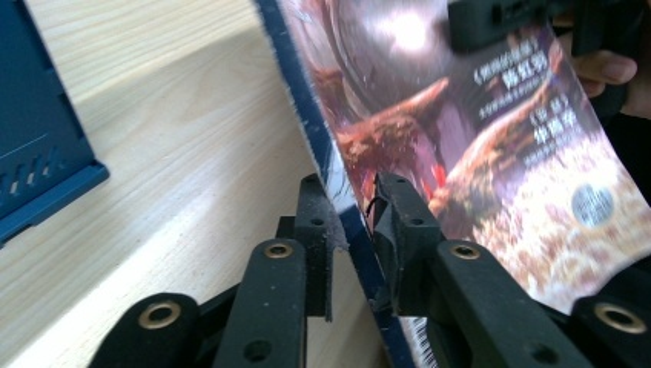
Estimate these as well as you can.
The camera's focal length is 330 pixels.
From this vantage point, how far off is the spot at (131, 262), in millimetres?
142 millimetres
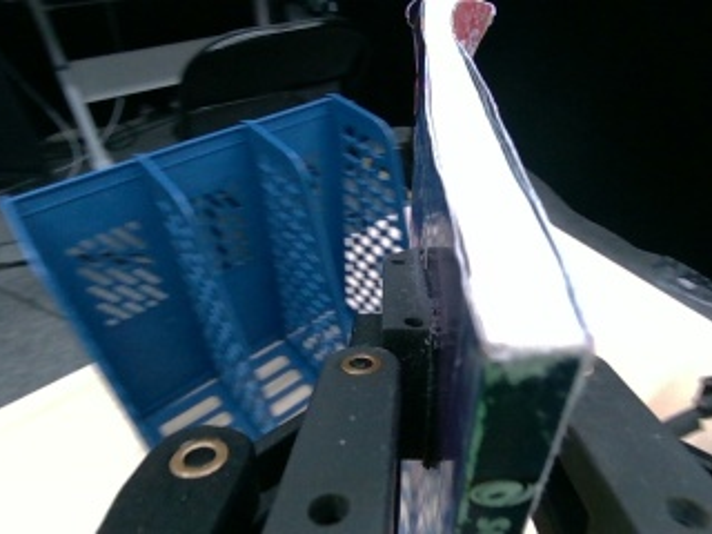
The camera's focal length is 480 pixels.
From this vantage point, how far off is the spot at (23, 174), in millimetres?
1680 millimetres
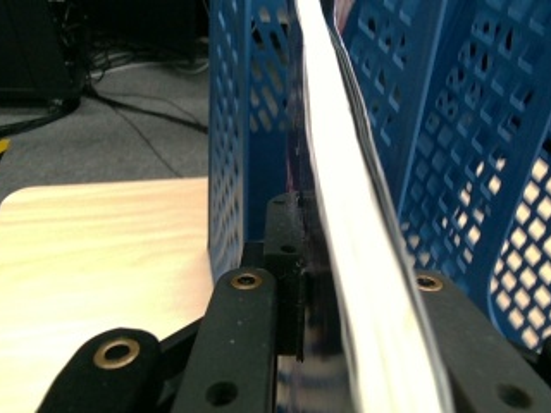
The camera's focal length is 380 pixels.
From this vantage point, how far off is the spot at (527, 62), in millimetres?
204 millimetres
